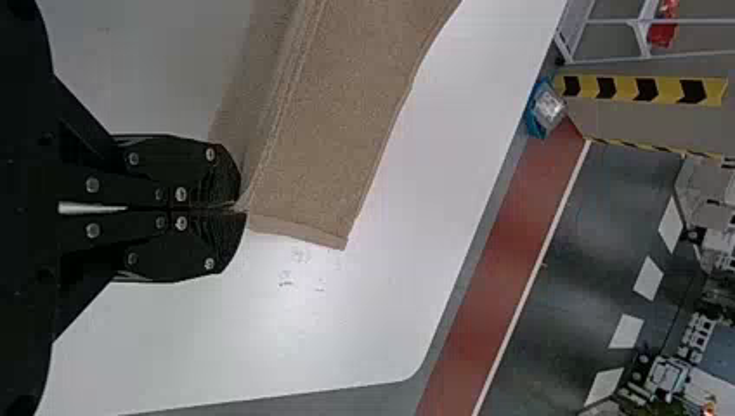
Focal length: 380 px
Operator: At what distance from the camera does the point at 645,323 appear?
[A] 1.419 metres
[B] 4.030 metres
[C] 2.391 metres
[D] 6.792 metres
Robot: [D]
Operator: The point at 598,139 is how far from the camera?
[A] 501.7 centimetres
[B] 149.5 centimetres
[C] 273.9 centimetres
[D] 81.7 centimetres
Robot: [C]
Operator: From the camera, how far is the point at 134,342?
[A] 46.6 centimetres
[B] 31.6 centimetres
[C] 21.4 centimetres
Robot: [B]
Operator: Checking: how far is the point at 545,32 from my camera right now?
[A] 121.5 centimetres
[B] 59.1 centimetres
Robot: [B]
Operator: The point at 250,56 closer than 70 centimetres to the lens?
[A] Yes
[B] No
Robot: [A]
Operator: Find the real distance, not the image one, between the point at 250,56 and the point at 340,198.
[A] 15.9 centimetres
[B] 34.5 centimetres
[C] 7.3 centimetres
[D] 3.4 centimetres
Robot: [A]
